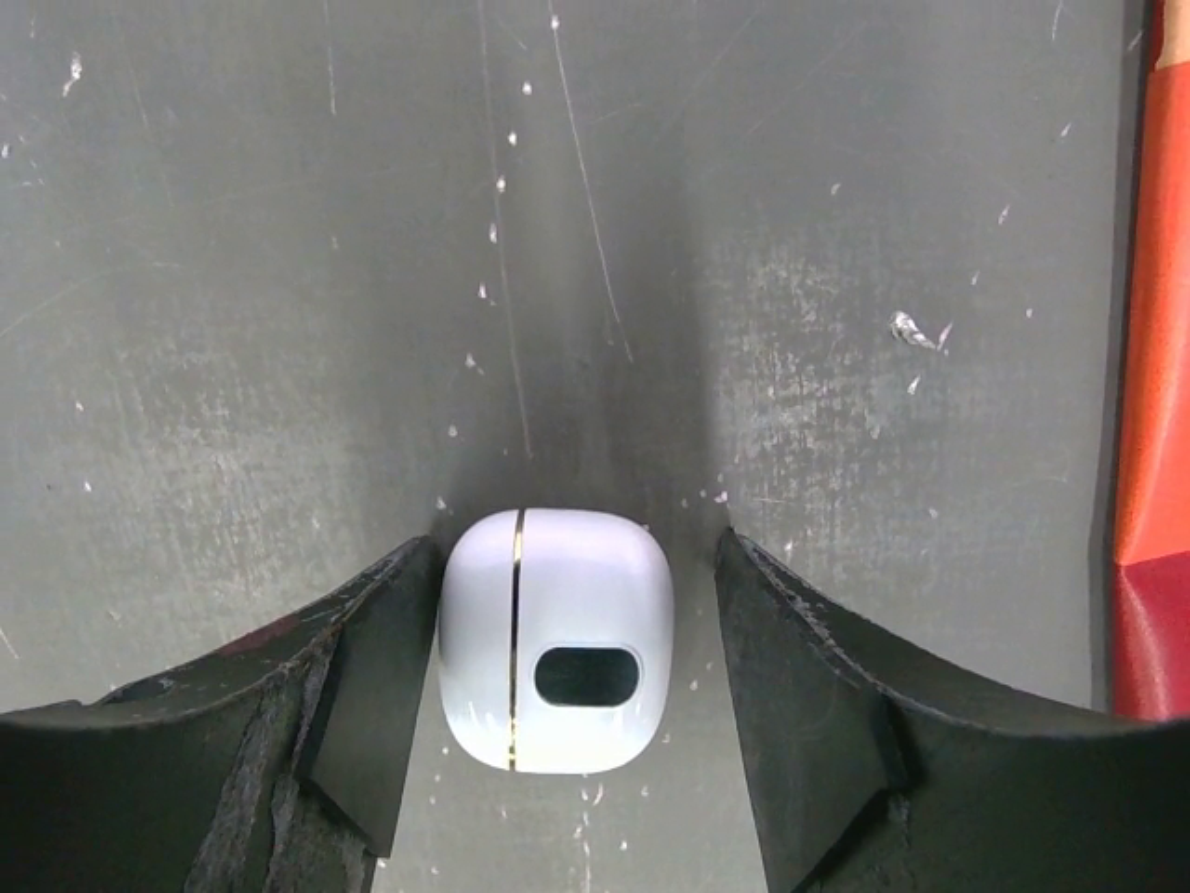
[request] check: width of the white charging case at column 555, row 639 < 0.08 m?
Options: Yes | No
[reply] Yes
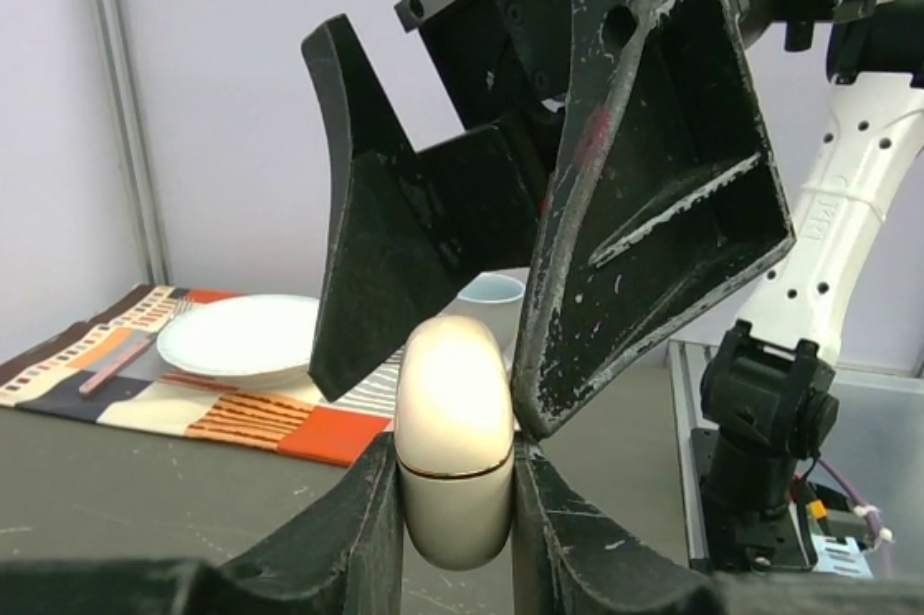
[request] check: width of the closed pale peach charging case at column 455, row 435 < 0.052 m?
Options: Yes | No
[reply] Yes
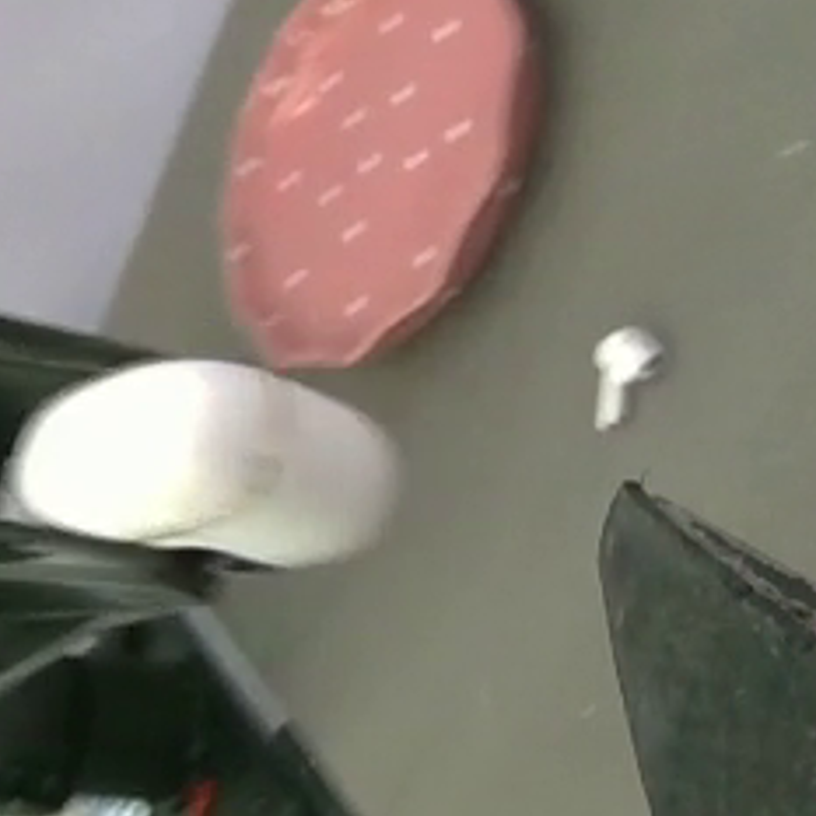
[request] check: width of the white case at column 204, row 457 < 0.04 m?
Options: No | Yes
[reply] Yes
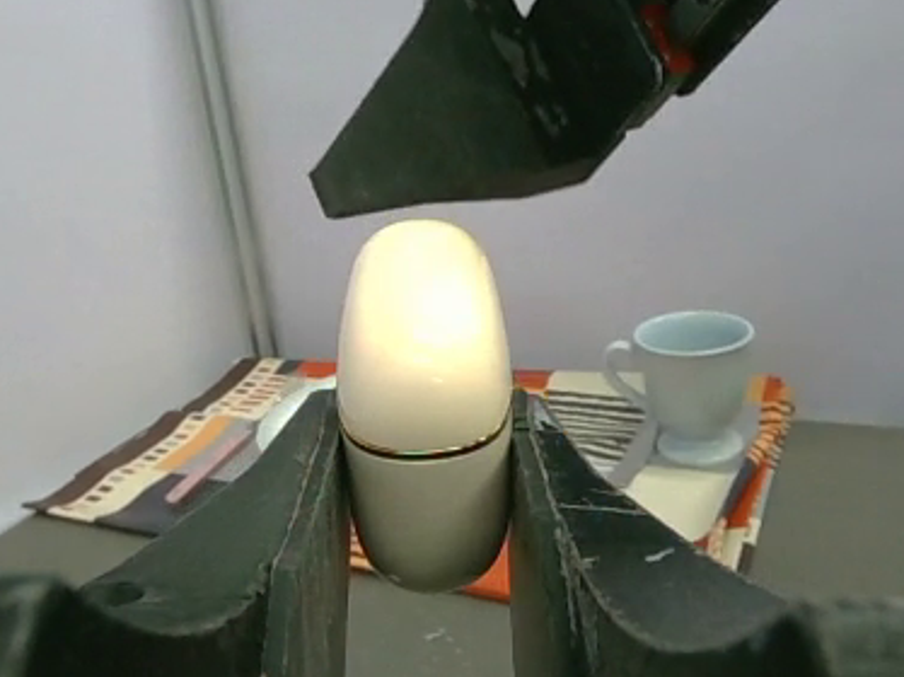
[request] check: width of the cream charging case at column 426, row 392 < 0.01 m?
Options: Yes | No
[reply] No
